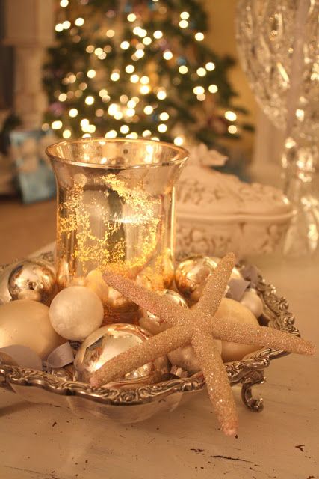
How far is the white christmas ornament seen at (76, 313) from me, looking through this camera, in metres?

Around 0.751 metres.

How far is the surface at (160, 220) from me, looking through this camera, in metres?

Around 0.816 metres.

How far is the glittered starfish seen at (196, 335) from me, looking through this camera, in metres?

Around 0.717 metres.

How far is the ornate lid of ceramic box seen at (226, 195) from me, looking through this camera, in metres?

Around 1.116 metres.

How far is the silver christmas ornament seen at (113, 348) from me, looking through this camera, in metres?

Around 0.714 metres.

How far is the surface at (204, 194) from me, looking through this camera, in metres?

Around 1.118 metres.

